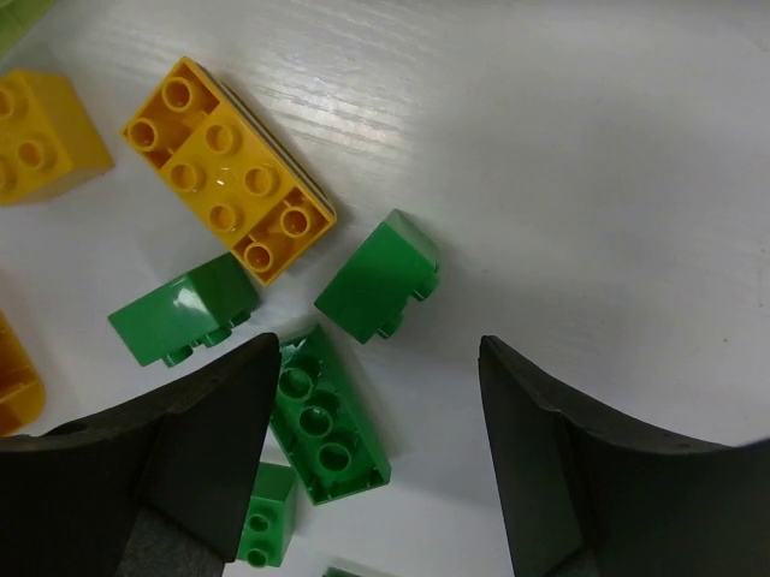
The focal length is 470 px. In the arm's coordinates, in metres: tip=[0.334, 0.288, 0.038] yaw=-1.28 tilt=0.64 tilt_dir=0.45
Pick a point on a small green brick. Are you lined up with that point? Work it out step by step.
Small green brick: at (375, 277)
Going straight down, the gripper lands at: (385, 326)
Offset right in the image ≈ 0.001 m
Offset up in the image ≈ 0.026 m
Image right, in the arm's axes = (cos(yaw), sin(yaw)) = (cos(-1.28), sin(-1.28)) = (0.287, -0.958)
Image up, in the arm's axes = (-sin(yaw), cos(yaw)) = (0.958, 0.287)
Move = offset right * image right + offset up * image up = 0.001 * (0.287, -0.958) + 0.026 * (0.958, 0.287) = (0.025, 0.007) m
Target = tip + move = (0.334, 0.288) + (0.025, 0.007) = (0.359, 0.295) m
Distance to move = sqrt(0.025^2 + 0.007^2) = 0.026 m
Lined up (within 0.02 m)? 0.026 >= 0.02, so no
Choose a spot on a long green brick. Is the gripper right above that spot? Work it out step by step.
Long green brick: at (326, 421)
Going straight down, the gripper lands at: (385, 326)
Offset right in the image ≈ -0.021 m
Offset up in the image ≈ -0.034 m
Image right, in the arm's axes = (cos(yaw), sin(yaw)) = (cos(-1.28), sin(-1.28)) = (0.287, -0.958)
Image up, in the arm's axes = (-sin(yaw), cos(yaw)) = (0.958, 0.287)
Move = offset right * image right + offset up * image up = -0.021 * (0.287, -0.958) + (-0.034) * (0.958, 0.287) = (-0.039, 0.010) m
Target = tip + move = (0.334, 0.288) + (-0.039, 0.010) = (0.295, 0.298) m
Distance to move = sqrt((-0.039)^2 + 0.010^2) = 0.040 m
Lined up (within 0.02 m)? 0.040 >= 0.02, so no
